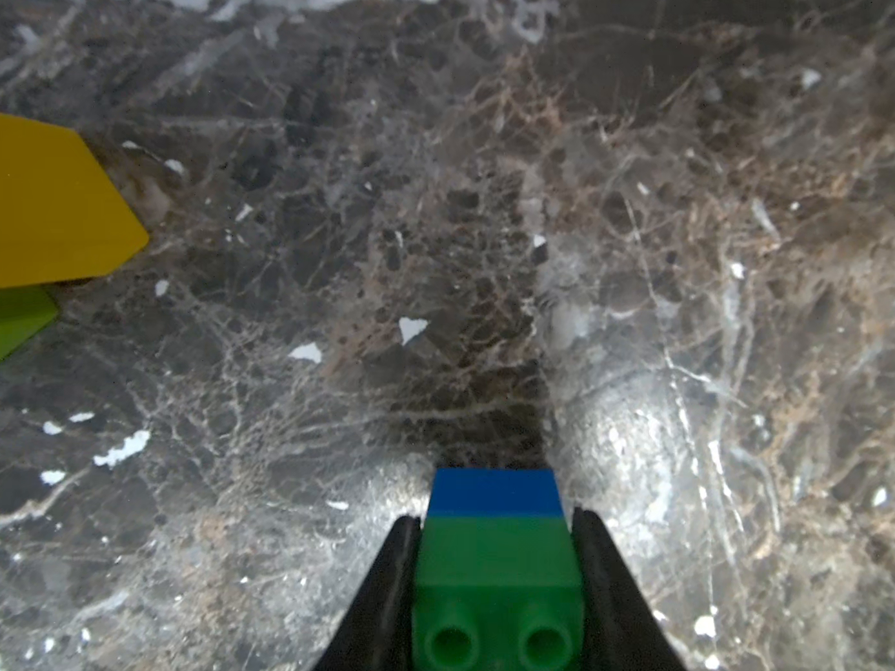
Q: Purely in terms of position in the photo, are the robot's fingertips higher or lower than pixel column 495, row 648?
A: The robot's fingertips are higher in the photo.
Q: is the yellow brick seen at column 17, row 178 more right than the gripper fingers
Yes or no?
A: no
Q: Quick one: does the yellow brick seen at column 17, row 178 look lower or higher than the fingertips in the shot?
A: In the shot, the yellow brick seen at column 17, row 178 appears higher than the fingertips.
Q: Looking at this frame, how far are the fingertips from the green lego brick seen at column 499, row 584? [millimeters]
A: Straight-line range from the fingertips to the green lego brick seen at column 499, row 584: 24 millimeters.
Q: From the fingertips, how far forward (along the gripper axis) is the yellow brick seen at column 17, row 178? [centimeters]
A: Depth-wise, along the approach, the yellow brick seen at column 17, row 178 lies in front of the fingers by 2.6 centimeters.
